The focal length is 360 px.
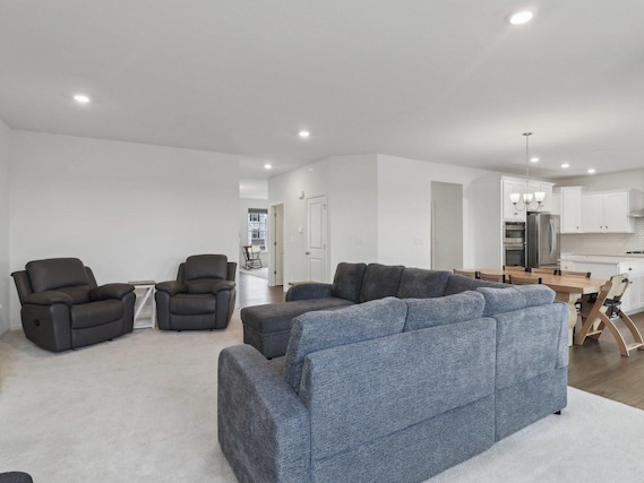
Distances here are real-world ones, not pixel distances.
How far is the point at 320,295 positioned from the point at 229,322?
4.87 ft

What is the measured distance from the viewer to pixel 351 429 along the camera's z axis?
1526mm

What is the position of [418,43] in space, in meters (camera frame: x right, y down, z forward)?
(0.72, -1.48, 2.64)

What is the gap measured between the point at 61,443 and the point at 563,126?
19.6 ft

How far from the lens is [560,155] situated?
6.23 meters

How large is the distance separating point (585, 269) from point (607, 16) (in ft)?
14.9

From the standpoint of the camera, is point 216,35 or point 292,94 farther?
point 292,94

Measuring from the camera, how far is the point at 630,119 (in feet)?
14.1

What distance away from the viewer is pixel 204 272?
5.28 meters

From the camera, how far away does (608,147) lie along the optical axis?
569 cm

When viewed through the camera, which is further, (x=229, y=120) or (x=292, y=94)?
(x=229, y=120)

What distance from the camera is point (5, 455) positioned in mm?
2076

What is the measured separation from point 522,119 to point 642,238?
5.58 m

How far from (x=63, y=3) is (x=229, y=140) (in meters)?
3.19

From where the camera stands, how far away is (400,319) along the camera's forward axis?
5.83 feet

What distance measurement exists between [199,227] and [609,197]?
27.8 ft

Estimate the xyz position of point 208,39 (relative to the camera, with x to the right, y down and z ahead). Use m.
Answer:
(-0.83, -1.48, 2.61)

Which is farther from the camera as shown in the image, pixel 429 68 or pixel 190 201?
pixel 190 201

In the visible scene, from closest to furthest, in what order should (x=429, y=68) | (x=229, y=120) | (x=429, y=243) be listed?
(x=429, y=68) < (x=229, y=120) < (x=429, y=243)

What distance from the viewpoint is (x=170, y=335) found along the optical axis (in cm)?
448

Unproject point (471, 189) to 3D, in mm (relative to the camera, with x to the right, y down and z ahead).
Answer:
(3180, -1108, 7523)

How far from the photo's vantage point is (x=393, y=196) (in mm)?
6439

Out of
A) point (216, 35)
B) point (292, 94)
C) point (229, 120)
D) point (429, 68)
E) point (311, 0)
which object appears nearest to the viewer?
point (311, 0)
